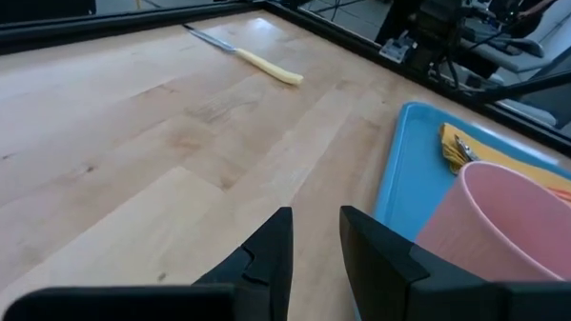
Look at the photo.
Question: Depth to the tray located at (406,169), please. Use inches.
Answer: 14.2 inches or so.

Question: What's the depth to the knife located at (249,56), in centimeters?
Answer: 45.8 centimeters.

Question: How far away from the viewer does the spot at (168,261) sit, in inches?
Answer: The camera is 7.5 inches from the spot at (168,261).

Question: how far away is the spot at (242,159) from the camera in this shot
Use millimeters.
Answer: Looks like 287 millimeters.

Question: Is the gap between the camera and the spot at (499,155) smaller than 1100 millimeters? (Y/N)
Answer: Y

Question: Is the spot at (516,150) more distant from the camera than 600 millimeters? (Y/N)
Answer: N

